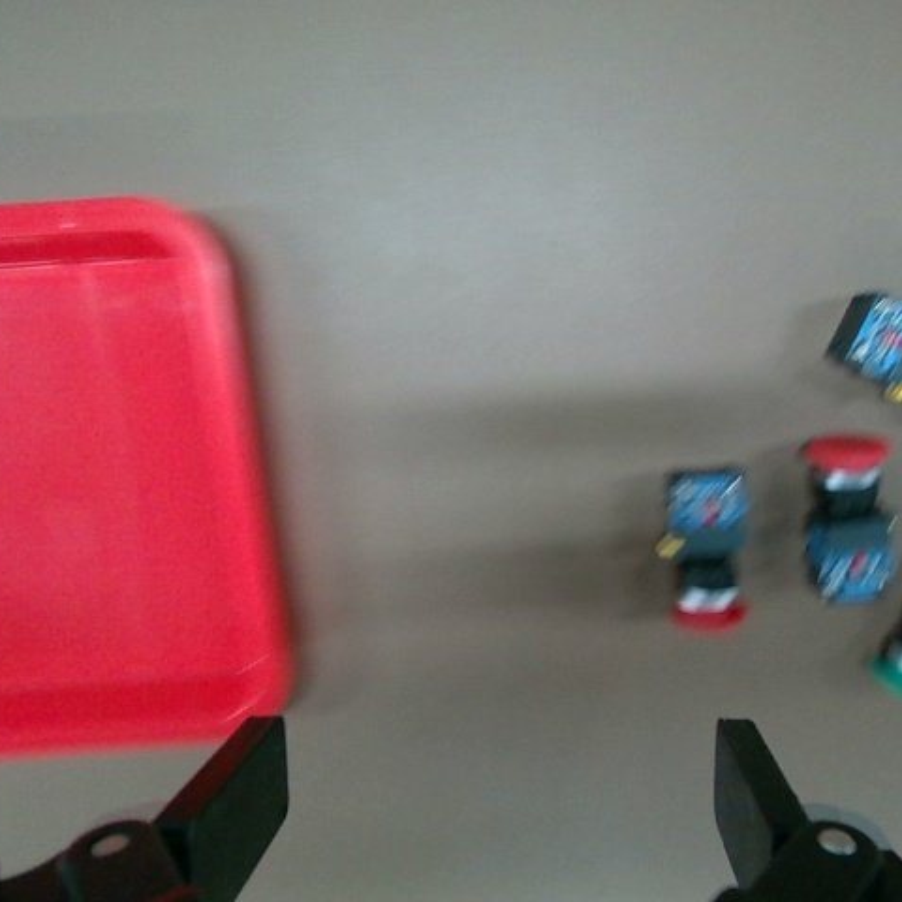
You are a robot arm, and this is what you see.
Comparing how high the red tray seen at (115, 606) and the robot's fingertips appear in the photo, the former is higher.
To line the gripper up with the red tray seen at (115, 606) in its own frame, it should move 22.0cm to the left and 3.5cm down.
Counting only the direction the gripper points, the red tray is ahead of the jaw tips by 21.6cm.
